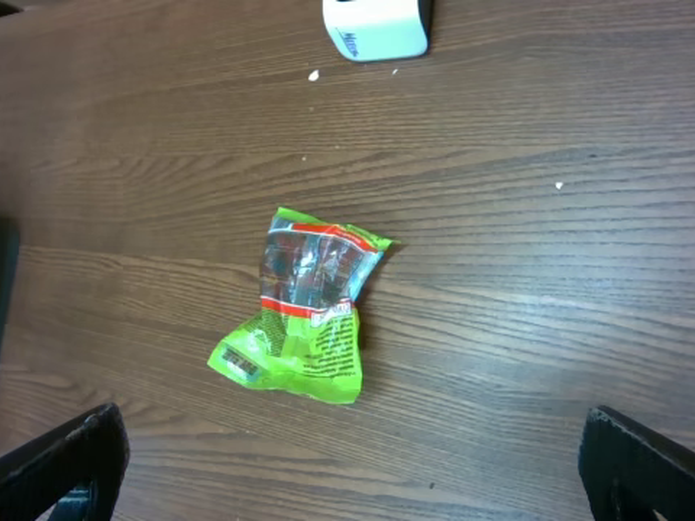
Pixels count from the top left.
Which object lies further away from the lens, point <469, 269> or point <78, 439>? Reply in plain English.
Given point <469, 269> and point <78, 439>, the farther one from the lens is point <469, 269>.
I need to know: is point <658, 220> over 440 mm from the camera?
no
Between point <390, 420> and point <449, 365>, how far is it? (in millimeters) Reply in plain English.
The direct distance between point <449, 365> and point <390, 420> works out to 71 mm.
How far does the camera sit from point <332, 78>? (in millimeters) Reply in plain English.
Point <332, 78> is at a depth of 478 mm.
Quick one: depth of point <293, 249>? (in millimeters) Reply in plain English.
The estimated depth of point <293, 249> from the camera is 426 mm.
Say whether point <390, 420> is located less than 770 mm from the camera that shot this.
yes
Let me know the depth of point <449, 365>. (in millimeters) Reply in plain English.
Point <449, 365> lies at roughly 387 mm from the camera.
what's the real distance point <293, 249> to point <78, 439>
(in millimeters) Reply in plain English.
The direct distance between point <293, 249> and point <78, 439> works out to 348 mm.
